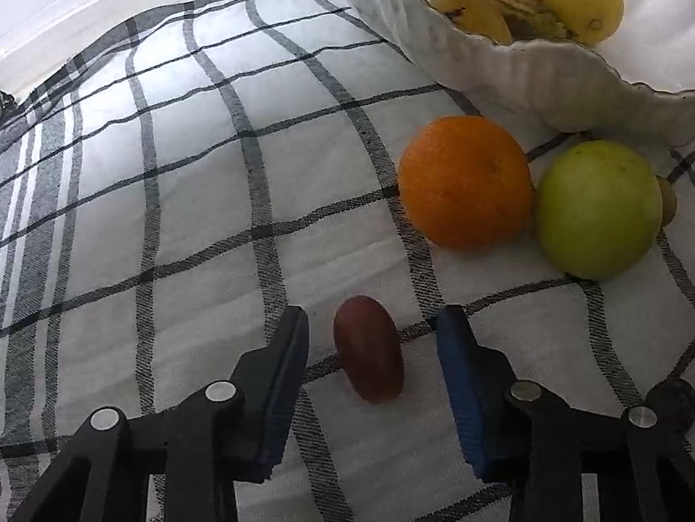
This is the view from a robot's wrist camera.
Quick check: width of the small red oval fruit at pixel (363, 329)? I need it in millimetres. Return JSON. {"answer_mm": 18}
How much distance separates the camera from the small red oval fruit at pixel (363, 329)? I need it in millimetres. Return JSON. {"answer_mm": 114}
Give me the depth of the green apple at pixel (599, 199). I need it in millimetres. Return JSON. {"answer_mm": 111}
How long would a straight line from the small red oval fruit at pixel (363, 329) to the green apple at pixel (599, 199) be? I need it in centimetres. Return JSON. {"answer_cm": 8.3}
